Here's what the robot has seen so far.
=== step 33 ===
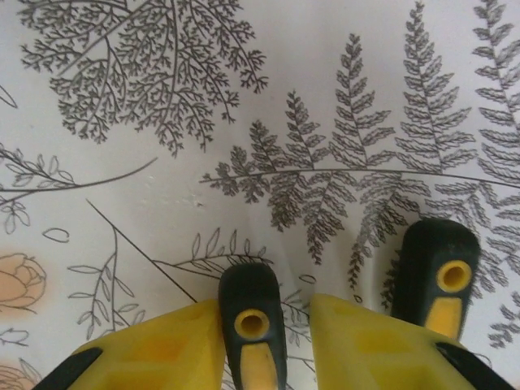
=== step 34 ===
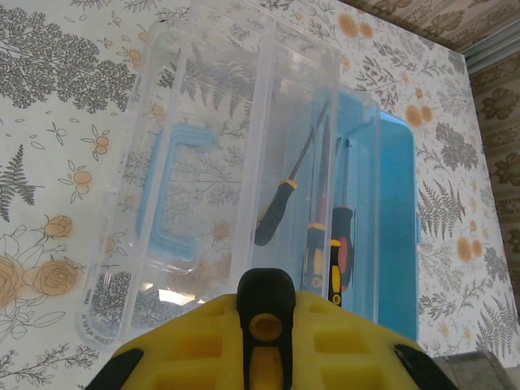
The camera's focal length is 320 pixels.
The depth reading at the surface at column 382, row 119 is 38 cm.
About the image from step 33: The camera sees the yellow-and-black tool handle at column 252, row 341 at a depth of 8 cm.
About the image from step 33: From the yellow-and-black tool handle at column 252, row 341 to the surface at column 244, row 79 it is 7 cm.
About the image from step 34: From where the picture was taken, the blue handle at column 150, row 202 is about 29 cm away.
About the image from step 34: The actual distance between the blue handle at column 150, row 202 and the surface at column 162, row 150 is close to 5 cm.
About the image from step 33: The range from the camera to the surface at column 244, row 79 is 8 cm.
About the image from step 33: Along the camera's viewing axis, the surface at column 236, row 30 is 8 cm out.
